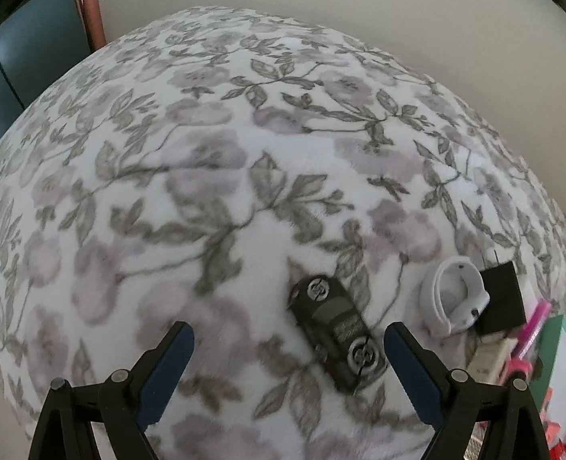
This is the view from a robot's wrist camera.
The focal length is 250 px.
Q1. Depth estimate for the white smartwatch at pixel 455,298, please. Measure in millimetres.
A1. 154

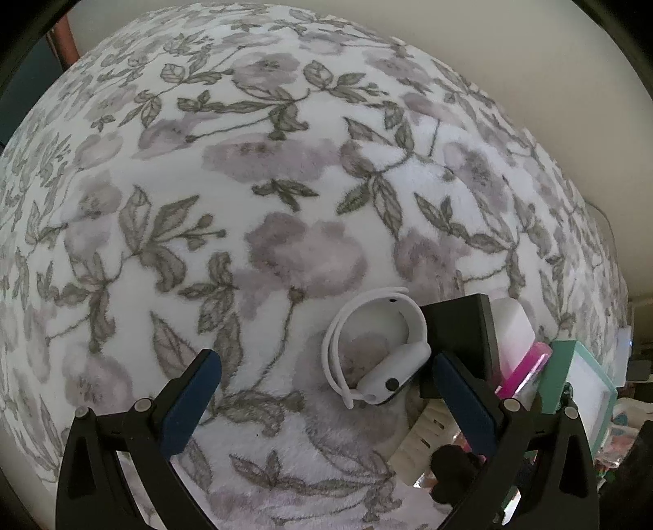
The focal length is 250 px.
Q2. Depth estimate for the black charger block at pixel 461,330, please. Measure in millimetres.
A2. 108

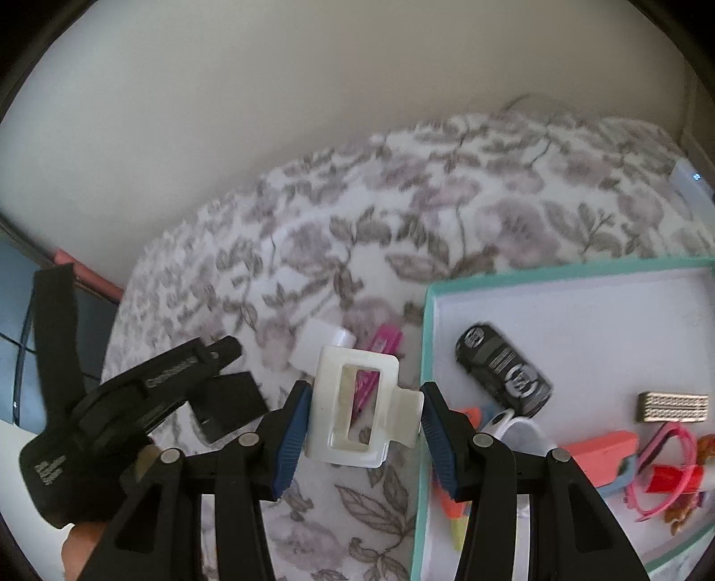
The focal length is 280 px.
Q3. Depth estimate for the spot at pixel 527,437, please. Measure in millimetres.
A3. 129

